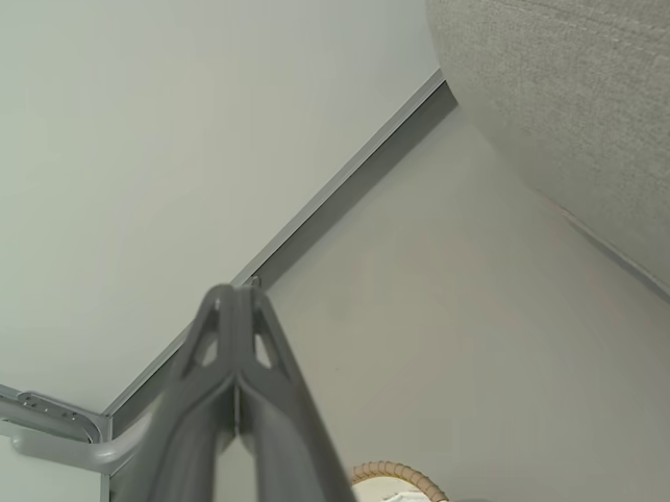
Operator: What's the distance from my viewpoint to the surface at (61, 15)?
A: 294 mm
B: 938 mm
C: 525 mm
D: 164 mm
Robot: C: 525 mm
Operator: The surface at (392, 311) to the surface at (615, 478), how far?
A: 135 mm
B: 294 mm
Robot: B: 294 mm
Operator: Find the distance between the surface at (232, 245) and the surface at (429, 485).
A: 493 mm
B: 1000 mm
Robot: A: 493 mm
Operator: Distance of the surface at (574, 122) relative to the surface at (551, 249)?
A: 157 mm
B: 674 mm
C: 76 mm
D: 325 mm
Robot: D: 325 mm
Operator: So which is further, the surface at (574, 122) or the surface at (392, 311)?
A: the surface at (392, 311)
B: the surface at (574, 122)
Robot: A: the surface at (392, 311)
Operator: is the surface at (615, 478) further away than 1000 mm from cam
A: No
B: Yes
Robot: A: No
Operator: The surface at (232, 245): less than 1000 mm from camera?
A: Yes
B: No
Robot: A: Yes
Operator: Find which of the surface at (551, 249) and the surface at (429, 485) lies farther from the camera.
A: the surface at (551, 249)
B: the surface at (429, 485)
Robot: A: the surface at (551, 249)
